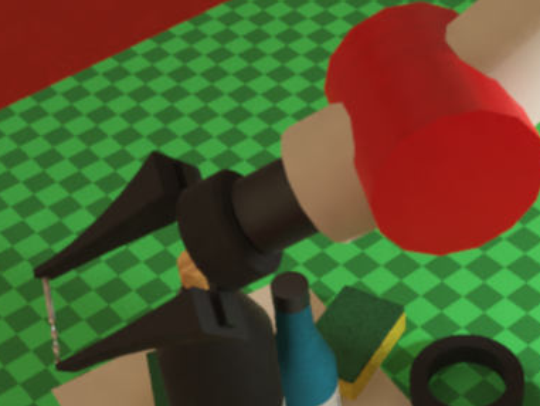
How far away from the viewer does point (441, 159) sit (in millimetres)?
556

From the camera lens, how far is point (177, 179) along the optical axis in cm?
67.6

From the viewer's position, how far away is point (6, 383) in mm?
1174

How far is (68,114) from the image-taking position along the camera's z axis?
150.1 centimetres

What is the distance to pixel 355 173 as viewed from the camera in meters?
0.59

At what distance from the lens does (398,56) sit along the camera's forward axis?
582 millimetres

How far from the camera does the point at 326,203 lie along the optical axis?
0.60 m

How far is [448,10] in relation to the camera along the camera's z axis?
0.62 metres

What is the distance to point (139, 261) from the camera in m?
1.28
